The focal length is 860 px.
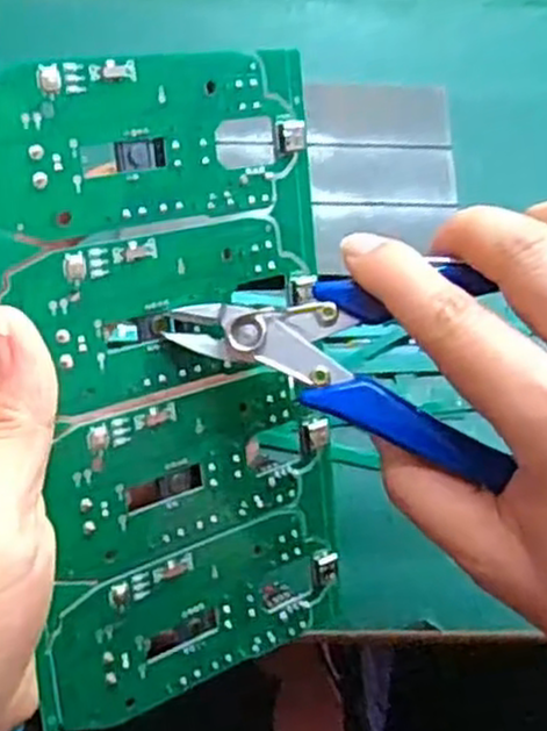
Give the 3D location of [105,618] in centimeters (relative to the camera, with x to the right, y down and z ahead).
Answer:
(-4.8, 7.2, 25.0)

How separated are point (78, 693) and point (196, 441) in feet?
0.256

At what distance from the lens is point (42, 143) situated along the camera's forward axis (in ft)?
0.698

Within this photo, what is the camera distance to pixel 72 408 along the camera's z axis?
0.232m

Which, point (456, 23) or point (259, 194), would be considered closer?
point (259, 194)

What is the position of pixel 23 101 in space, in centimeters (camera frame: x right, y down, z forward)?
(-6.2, -6.6, 20.8)

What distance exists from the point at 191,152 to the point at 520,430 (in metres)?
0.116

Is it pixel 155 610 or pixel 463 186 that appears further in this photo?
pixel 463 186

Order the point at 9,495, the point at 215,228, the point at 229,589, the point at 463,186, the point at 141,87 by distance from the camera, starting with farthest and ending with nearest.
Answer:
1. the point at 463,186
2. the point at 229,589
3. the point at 215,228
4. the point at 141,87
5. the point at 9,495

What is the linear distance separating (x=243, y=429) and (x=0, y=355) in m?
0.088

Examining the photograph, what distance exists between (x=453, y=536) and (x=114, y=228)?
4.82 inches

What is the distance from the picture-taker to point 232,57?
243mm

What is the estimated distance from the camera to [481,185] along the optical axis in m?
0.384

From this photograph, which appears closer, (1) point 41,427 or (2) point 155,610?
(1) point 41,427

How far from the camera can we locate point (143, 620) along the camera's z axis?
26.0 centimetres

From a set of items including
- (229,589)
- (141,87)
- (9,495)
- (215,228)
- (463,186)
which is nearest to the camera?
(9,495)

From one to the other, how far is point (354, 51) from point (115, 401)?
250 millimetres

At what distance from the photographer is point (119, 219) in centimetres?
23.0

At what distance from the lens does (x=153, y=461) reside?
0.823 ft

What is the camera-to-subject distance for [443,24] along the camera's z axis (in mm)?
412

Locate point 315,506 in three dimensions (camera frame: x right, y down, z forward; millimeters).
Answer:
(14, 47, 293)

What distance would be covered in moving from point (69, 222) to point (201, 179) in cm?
4.2

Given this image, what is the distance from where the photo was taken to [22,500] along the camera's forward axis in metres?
0.204
